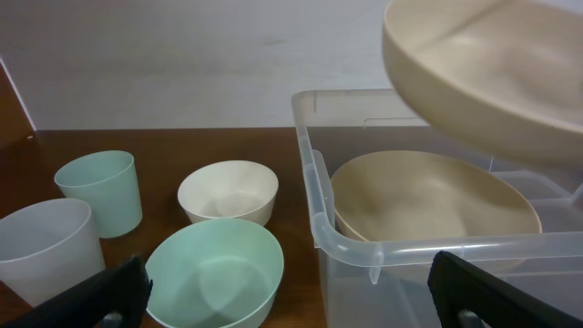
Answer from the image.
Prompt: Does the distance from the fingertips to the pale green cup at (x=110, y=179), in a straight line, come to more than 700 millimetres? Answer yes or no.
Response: No.

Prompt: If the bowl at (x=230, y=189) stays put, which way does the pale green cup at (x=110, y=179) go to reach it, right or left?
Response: right

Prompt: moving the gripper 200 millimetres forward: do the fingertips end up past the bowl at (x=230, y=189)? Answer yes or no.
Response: No.

